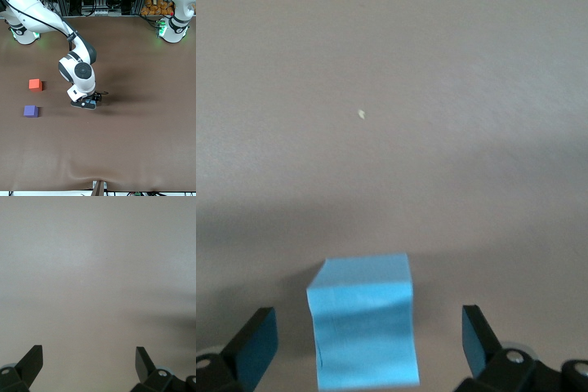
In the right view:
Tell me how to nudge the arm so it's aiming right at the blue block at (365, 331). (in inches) 0.1 inches left, 0.4 inches down.
